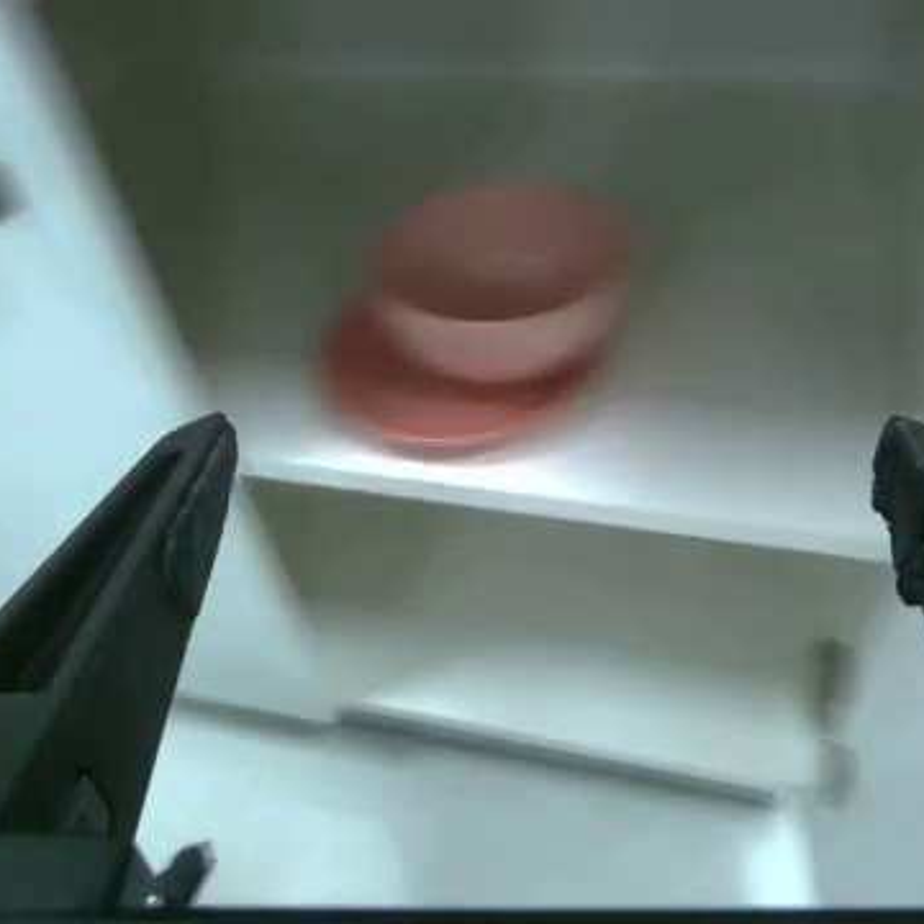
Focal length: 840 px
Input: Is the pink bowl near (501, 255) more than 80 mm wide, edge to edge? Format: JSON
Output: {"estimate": true}
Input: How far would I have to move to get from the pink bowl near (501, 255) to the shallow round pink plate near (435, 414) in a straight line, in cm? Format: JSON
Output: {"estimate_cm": 11.0}
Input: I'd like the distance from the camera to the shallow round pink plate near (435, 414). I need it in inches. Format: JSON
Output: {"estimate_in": 17.5}
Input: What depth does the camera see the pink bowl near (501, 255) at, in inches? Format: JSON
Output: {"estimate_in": 19.1}
